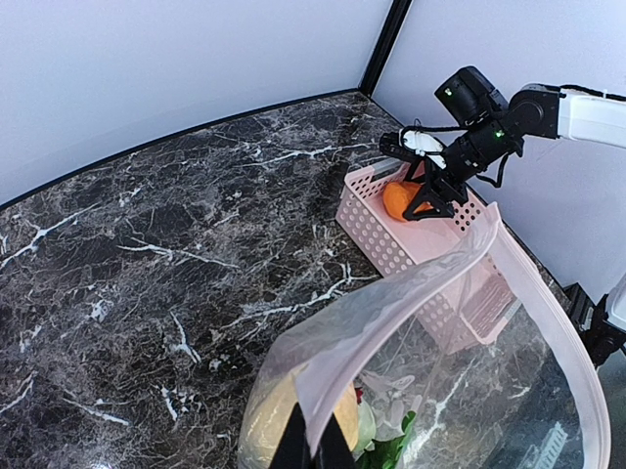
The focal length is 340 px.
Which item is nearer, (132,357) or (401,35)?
(132,357)

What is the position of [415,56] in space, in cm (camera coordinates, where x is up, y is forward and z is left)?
(43.4, 70.1, -26.6)

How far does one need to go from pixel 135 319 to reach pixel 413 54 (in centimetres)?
79.1

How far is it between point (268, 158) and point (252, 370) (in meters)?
0.35

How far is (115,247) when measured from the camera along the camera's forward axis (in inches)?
15.87

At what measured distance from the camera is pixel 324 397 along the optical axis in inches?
3.02

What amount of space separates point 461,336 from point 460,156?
24.1cm

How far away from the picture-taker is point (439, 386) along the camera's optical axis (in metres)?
0.39

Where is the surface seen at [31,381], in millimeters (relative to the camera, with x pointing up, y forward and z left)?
(-171, 276, 320)

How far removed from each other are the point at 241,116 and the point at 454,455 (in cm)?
66.7

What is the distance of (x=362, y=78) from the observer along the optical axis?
0.82 metres

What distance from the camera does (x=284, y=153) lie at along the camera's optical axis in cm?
58.1

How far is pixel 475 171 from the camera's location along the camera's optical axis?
0.42m

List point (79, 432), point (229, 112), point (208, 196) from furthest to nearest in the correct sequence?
point (229, 112) → point (208, 196) → point (79, 432)

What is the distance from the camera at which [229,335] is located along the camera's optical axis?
0.38 meters

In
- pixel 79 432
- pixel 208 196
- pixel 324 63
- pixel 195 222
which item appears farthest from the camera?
pixel 324 63

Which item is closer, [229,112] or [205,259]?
[205,259]

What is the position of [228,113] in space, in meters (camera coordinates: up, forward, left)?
(0.244, 0.630, 0.153)

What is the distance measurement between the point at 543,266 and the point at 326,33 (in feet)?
2.30

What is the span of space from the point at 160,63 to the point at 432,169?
0.45 meters

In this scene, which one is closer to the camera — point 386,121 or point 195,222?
point 195,222

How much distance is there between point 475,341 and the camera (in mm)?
356

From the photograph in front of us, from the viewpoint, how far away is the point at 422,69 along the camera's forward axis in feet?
2.32
